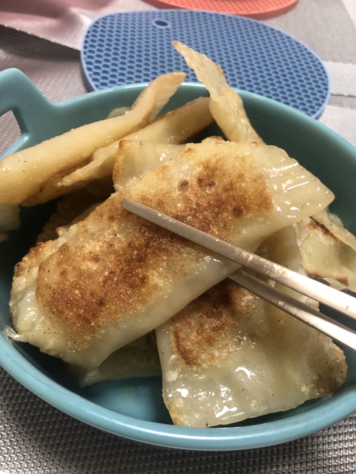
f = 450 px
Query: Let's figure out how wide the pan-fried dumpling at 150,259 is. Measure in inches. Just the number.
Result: 1.5
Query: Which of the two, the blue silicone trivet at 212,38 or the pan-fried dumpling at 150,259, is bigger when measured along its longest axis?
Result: blue silicone trivet
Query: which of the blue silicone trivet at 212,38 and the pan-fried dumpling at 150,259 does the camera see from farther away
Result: blue silicone trivet
